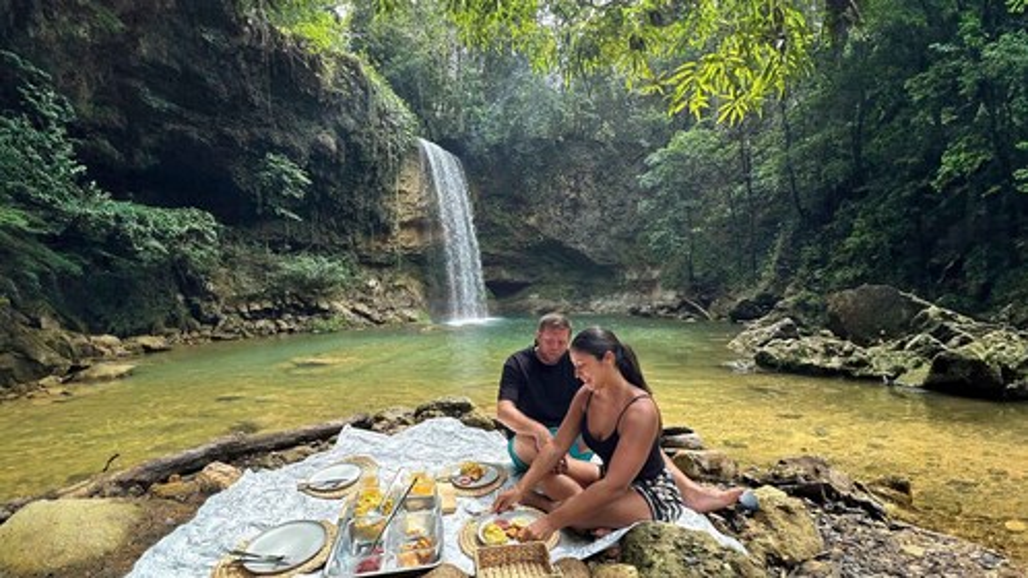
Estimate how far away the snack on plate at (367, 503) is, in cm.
288.4
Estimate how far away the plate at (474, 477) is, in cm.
328.5
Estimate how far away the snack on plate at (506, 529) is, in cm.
262.9
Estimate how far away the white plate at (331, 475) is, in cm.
341.8
